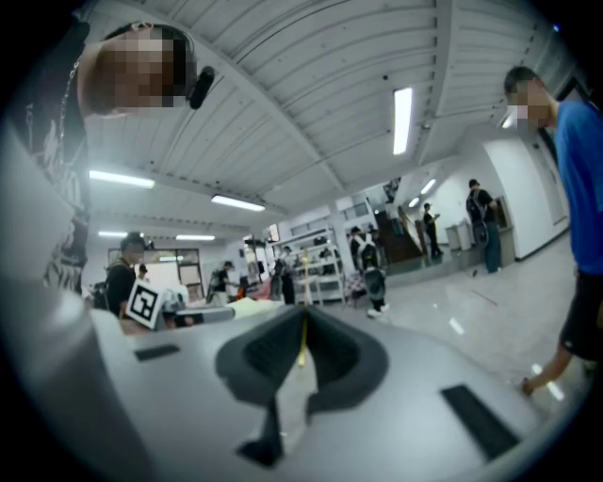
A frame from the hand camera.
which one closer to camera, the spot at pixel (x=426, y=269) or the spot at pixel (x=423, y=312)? spot at pixel (x=423, y=312)
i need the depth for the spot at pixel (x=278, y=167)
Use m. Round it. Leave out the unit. 2.4
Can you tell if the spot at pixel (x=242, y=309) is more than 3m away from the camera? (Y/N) N
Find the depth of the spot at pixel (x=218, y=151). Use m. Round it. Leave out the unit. 1.7
